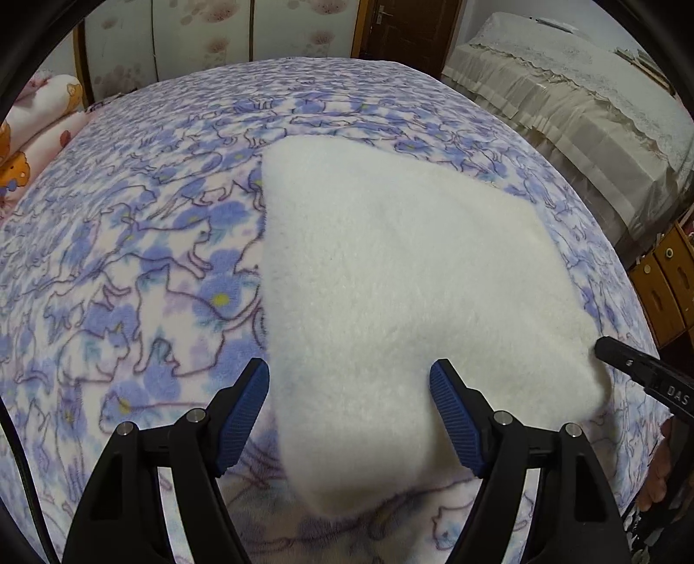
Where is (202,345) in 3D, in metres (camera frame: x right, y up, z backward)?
(-0.107, -0.038, -0.179)

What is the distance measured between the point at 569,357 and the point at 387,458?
0.159 meters

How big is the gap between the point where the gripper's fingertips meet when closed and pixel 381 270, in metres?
0.051

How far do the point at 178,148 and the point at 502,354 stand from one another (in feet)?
1.648

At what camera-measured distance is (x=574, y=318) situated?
166mm

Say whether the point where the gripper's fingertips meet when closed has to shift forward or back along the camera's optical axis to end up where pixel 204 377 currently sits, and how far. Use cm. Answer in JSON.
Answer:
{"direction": "forward", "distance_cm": 3.6}

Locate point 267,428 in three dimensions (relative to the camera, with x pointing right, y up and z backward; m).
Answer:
(-0.052, -0.089, -0.157)

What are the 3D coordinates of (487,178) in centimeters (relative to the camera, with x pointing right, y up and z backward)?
(21.6, 17.7, -33.8)

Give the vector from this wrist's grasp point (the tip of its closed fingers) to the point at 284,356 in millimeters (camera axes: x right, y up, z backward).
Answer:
(-28, 6, 12)

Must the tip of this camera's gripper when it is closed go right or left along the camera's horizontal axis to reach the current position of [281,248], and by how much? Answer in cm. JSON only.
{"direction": "left", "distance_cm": 3.6}

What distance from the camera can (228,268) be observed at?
21.8cm

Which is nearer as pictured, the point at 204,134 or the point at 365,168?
the point at 365,168

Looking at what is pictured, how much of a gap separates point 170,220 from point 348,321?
25.0 centimetres

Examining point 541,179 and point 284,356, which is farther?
point 541,179

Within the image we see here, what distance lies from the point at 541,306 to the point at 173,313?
0.295 metres

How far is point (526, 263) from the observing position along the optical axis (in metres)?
0.190

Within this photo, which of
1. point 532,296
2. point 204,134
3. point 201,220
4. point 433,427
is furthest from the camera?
point 204,134

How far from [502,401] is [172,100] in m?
1.006

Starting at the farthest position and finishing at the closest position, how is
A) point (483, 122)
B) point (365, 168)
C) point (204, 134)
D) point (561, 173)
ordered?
point (561, 173) > point (483, 122) > point (204, 134) > point (365, 168)

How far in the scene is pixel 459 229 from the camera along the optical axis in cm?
18.9

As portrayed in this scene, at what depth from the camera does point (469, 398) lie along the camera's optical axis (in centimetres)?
8.3

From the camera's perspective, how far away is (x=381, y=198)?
0.182 metres

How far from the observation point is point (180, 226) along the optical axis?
23.8 cm

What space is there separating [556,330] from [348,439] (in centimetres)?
17.5

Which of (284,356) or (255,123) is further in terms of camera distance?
(255,123)

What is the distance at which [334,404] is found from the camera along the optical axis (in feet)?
0.340

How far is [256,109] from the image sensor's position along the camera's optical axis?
1.365 ft
